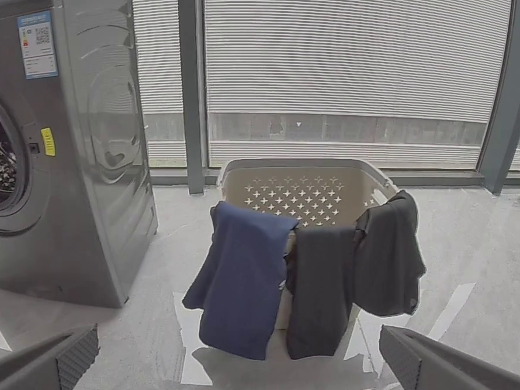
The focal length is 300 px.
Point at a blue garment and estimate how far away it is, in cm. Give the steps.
Location: (239, 280)
Edge pixels: (199, 271), (281, 290)
Size in pixels = √((281 − 199)² + (290 − 271)²) = 84 px
True size ≈ 16.2 cm
Distance from the camera = focal length × true size ÷ size in pixels = 300 × 16.2 ÷ 84 = 57.9 cm
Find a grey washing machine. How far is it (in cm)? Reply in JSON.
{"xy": [10, 59], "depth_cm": 44.5}
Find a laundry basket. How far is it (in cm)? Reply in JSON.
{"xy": [318, 190], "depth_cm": 77.9}
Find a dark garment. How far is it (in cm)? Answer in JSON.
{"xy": [321, 268], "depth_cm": 53.4}
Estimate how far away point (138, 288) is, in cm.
81.4
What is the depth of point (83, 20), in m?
0.503
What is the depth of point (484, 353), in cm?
55.0
